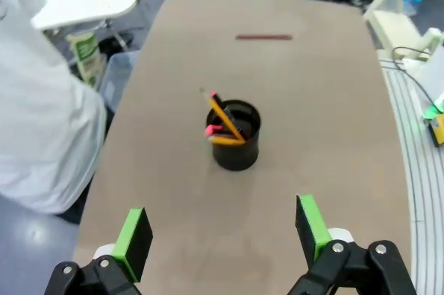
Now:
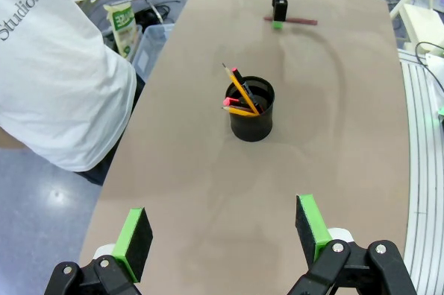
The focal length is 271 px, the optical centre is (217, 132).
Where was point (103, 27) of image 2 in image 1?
[67, 57]
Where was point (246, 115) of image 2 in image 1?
[231, 144]
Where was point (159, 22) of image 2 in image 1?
[123, 50]
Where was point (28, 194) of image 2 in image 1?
[4, 235]
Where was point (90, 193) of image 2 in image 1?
[68, 232]
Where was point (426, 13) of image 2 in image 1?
[396, 18]
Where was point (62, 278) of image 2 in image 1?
on the gripper
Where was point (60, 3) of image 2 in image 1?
[20, 28]
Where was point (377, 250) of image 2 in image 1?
on the gripper
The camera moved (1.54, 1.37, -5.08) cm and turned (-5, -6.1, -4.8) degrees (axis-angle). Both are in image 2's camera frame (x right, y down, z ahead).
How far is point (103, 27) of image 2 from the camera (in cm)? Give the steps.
Same point in image 1: (67, 57)
Lens distortion: too large to triangulate
Depth: about 232.5 cm
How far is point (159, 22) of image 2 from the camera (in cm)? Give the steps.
Same point in image 1: (123, 50)
Lens distortion: too large to triangulate
Depth: about 209.3 cm
